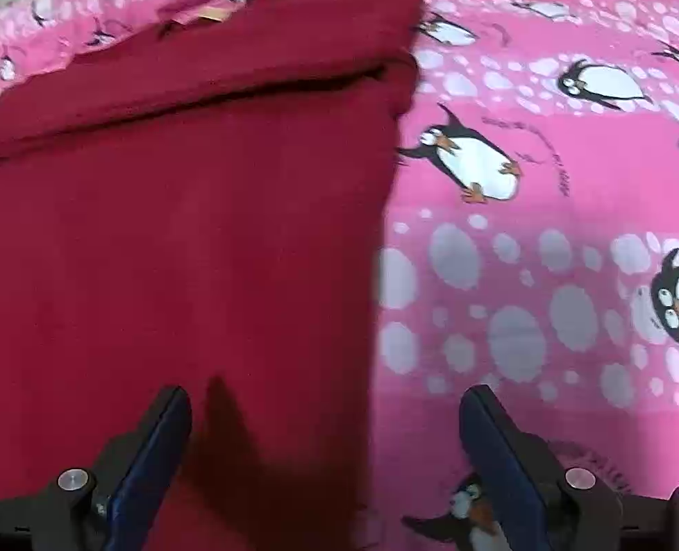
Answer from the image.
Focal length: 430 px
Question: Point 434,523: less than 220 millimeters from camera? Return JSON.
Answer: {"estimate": true}

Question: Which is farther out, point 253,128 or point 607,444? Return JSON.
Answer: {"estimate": "point 253,128"}

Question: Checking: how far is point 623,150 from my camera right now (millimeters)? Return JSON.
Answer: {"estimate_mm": 159}

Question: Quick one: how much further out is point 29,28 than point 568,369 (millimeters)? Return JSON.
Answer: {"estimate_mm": 266}

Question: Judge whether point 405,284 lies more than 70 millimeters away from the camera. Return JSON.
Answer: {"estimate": true}

